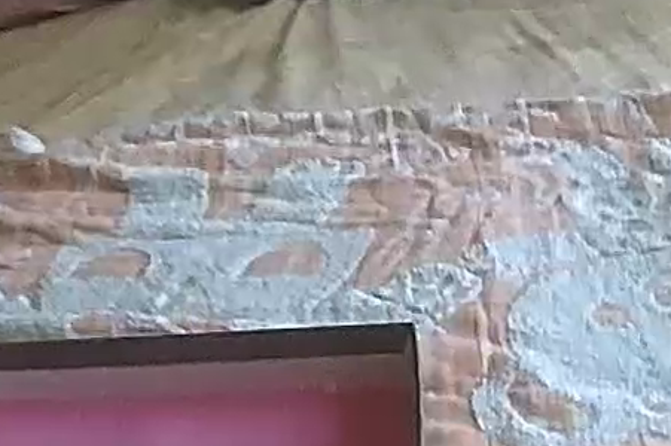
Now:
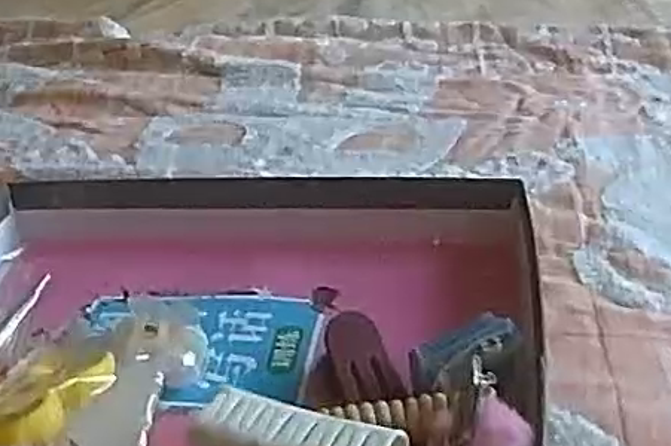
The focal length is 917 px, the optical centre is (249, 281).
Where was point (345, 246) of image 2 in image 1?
[242, 396]
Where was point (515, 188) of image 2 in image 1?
[406, 332]
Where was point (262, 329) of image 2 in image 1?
out of view
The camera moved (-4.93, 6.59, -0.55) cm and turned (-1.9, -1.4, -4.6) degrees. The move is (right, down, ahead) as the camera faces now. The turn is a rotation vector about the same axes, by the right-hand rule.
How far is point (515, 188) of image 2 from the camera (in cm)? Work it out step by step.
Same point in image 1: (406, 332)
Lens distortion: too large to triangulate
Depth ≈ 46.5 cm
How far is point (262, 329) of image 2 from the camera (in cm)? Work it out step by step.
Same point in image 1: out of view, so can't triangulate
Depth ≈ 43.1 cm
